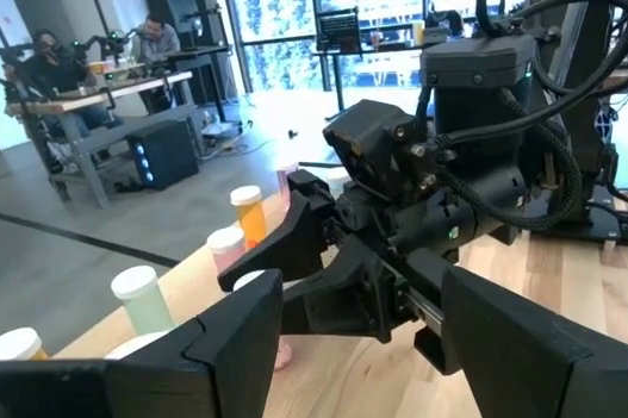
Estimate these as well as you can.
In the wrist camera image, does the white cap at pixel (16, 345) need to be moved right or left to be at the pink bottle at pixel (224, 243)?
Right.
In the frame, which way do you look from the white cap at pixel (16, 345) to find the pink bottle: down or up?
Up.
